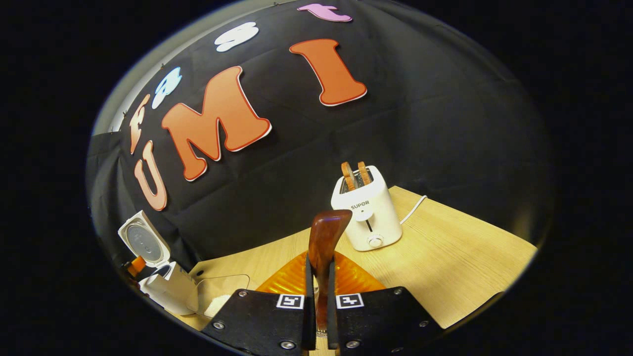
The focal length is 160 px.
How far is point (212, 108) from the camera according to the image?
0.349 meters

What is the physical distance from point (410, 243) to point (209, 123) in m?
0.643

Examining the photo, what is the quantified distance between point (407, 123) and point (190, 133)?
721mm

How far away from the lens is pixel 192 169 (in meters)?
0.406

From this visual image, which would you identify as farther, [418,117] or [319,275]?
[418,117]

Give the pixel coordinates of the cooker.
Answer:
(162, 287)

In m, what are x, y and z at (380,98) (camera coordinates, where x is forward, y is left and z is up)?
(0.417, -0.201, 0.305)

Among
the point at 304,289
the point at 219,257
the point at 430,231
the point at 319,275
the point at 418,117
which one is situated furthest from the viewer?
the point at 219,257

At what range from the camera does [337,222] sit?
0.100 m

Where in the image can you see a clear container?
(222, 296)

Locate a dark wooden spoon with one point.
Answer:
[326, 237]

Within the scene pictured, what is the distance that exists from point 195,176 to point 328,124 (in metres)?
0.473

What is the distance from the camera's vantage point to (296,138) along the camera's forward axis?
0.432 meters

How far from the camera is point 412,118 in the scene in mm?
430

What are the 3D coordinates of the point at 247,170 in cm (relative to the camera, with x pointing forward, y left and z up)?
(44.5, 21.1, 3.9)

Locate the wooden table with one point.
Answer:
(445,246)

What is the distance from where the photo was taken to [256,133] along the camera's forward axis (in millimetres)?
402

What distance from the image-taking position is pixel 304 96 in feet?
1.276

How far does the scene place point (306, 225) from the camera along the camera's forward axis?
558mm

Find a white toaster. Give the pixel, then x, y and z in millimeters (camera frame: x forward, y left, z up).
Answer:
(368, 212), at (280, -95, -65)

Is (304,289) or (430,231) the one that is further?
(430,231)

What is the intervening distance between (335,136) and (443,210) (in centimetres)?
38.8
